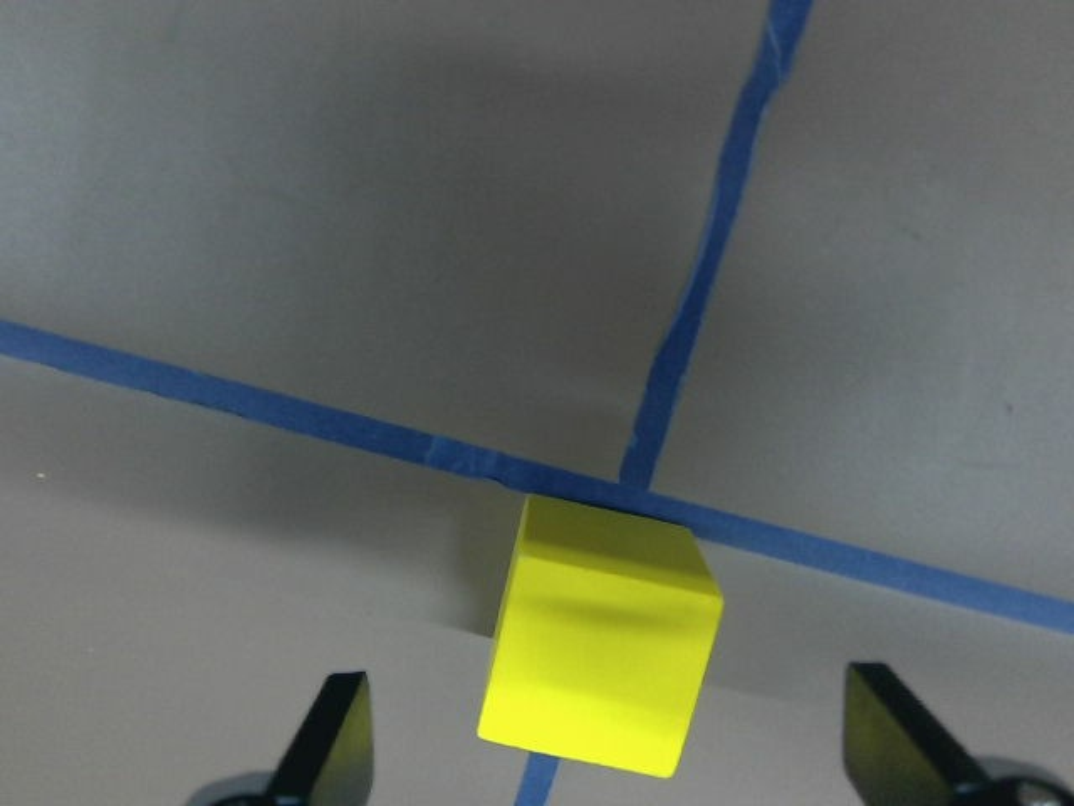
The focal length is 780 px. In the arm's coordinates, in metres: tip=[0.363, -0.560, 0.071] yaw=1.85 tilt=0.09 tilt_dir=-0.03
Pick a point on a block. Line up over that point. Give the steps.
Block: at (613, 603)
Going straight down, the gripper lands at: (596, 631)
Gap right in the image ≈ 0.004 m
Gap up in the image ≈ 0.007 m
Image right, in the arm's axes = (cos(yaw), sin(yaw)) = (cos(1.85), sin(1.85)) = (-0.276, 0.961)
Image up, in the arm's axes = (-sin(yaw), cos(yaw)) = (-0.961, -0.276)
Move = gap right × image right + gap up × image up = 0.004 × (-0.276, 0.961) + 0.007 × (-0.961, -0.276) = (-0.008, 0.002) m
New position = tip + move = (0.363, -0.560) + (-0.008, 0.002) = (0.355, -0.558) m
Length of the move = √((-0.008)² + 0.002²) = 0.008 m
Already lined up (within 0.02 m)? 0.008 < 0.02, so yes
